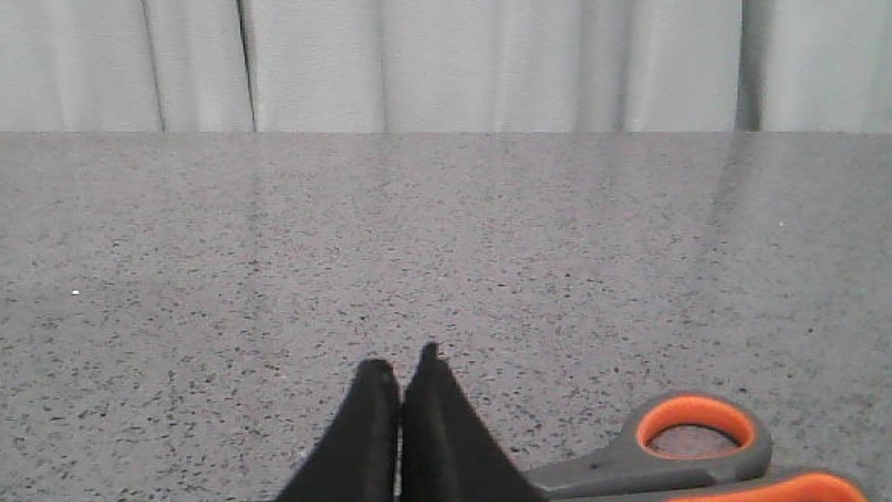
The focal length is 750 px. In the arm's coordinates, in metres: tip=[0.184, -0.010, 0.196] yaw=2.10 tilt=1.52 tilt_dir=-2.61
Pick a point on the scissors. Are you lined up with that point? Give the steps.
Scissors: pixel (632, 498)
Spot straight below the gripper: below the image
Offset right in the image ≈ 0.071 m
Offset up in the image ≈ 0.076 m
Image right, in the arm's axes = (cos(yaw), sin(yaw)) = (cos(2.10), sin(2.10)) = (-0.505, 0.863)
Image up, in the arm's axes = (-sin(yaw), cos(yaw)) = (-0.863, -0.505)
Move = offset right × image right + offset up × image up = 0.071 × (-0.505, 0.863) + 0.076 × (-0.863, -0.505) = (-0.101, 0.023) m
Target = tip + move = (0.184, -0.010) + (-0.101, 0.023) = (0.083, 0.013) m
Distance to move = √((-0.101)² + 0.023²) = 0.104 m
Lined up (within 0.02 m)? 0.104 ≥ 0.02, so no
